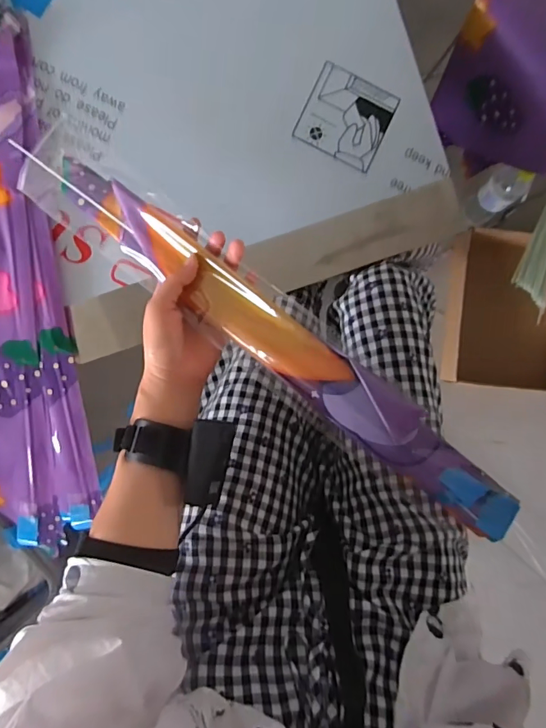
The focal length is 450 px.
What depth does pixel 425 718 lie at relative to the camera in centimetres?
35.2

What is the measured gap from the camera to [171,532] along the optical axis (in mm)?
369

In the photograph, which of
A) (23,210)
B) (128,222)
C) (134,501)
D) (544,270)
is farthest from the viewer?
(544,270)

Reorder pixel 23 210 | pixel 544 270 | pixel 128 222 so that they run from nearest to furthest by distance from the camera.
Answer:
pixel 128 222 → pixel 23 210 → pixel 544 270

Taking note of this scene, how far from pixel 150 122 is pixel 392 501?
477 mm

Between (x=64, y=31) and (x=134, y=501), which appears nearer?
(x=134, y=501)

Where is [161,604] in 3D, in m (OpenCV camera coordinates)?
(-0.087, 0.187, 0.347)

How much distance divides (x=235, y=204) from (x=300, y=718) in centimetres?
51.6

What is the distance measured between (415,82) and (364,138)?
8.7 cm

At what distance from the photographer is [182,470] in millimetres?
373

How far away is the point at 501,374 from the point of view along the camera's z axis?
1.17 meters

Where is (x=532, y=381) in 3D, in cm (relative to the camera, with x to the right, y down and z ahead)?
(64.9, 4.4, 111.6)

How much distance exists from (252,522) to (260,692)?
0.13m

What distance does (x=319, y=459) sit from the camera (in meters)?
0.52

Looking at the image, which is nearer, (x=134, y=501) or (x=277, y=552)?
(x=134, y=501)

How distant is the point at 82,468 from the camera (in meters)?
0.48

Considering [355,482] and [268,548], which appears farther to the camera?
[355,482]

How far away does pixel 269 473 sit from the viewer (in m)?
0.45

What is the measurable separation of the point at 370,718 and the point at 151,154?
57.9 centimetres

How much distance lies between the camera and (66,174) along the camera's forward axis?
42.4cm

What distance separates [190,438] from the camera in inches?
14.82

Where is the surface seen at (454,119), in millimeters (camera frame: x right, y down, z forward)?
(274, -371, 675)

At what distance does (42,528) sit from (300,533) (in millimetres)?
286
